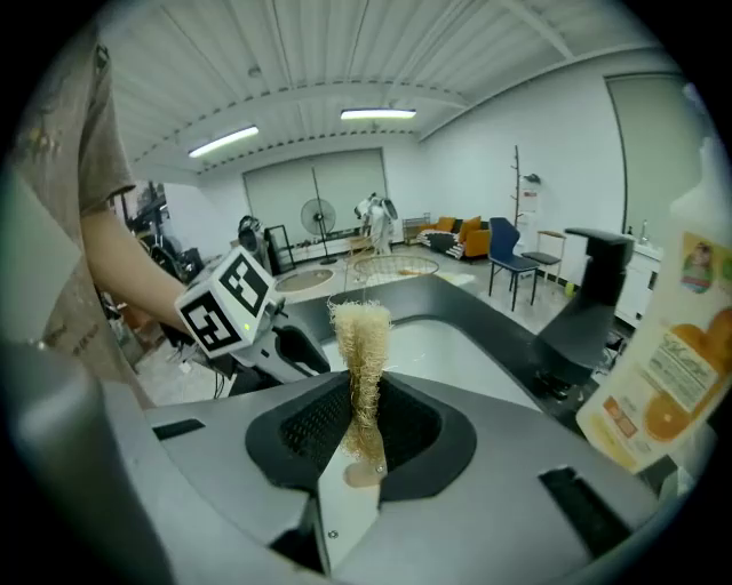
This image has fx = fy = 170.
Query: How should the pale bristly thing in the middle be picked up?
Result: Grip it gently around its middle.
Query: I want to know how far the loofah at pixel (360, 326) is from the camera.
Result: 0.1 m
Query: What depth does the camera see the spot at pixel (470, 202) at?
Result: 2.8 m
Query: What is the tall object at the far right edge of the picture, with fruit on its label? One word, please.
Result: Bottle
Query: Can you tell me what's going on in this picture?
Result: A fisheye view from a gripper shows a pale, fibrous brush-like object in front of a sink, with a person holding another gripper marked with black-and-white tags in a large white room.
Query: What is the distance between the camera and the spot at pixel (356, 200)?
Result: 4.0 m
